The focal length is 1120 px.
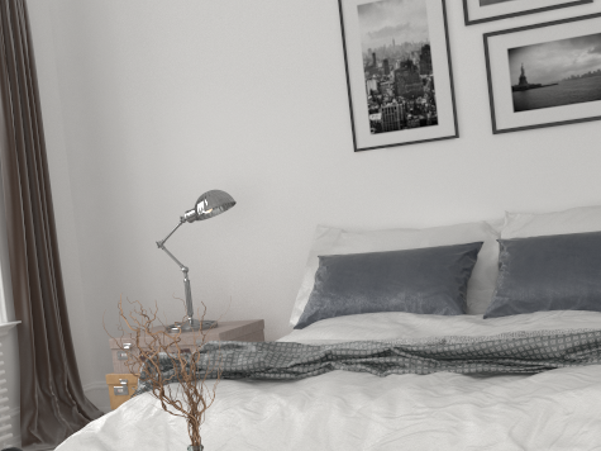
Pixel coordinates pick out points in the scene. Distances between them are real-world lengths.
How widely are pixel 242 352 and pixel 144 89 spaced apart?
2617mm

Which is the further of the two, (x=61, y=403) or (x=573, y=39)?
(x=61, y=403)

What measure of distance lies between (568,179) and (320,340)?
1.52m

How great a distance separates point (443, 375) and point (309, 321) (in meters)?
1.64

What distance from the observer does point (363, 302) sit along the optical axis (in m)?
5.16

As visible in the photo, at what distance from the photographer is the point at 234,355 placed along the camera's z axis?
4121 mm

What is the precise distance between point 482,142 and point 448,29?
58 cm

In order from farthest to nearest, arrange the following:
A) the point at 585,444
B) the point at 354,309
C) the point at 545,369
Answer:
1. the point at 354,309
2. the point at 545,369
3. the point at 585,444

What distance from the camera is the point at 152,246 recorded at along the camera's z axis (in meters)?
6.38

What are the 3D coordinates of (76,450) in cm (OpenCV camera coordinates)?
(-78, 78, 381)

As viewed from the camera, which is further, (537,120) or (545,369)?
(537,120)

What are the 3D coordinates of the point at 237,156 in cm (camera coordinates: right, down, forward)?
(-35, -38, 613)

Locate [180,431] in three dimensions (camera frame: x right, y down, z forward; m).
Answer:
(-0.40, 0.68, 3.69)

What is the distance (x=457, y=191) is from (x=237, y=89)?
52.3 inches

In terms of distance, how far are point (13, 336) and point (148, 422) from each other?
242cm

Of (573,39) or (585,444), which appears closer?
(585,444)

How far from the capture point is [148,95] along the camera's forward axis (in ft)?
20.8

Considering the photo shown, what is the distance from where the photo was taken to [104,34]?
642 cm

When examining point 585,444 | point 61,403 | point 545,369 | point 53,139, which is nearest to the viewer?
point 585,444

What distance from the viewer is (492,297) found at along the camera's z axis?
195 inches

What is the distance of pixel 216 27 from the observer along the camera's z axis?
6.14 metres

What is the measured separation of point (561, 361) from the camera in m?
3.62

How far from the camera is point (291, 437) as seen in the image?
11.6 ft
